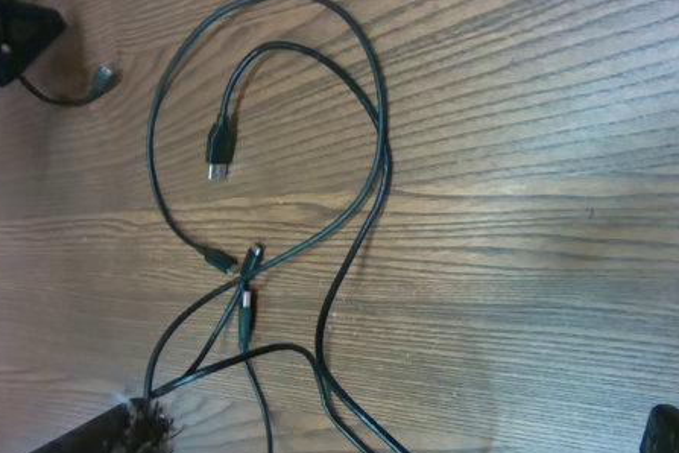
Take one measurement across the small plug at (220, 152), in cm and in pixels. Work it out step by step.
Physical size ≈ 4.7 cm
Edges: (220, 114), (220, 178)
Size in pixels = 178 - 114 = 64 px
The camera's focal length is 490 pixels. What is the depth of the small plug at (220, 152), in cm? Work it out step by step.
Distance from the camera = focal length * physical size / size in pixels = 490 * 4.7 / 64 = 36.0 cm
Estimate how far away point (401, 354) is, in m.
0.328
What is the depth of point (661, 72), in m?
0.240
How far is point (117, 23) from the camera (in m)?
0.391
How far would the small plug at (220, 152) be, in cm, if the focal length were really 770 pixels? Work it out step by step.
Distance from the camera = focal length * physical size / size in pixels = 770 * 4.7 / 64 = 56.5 cm
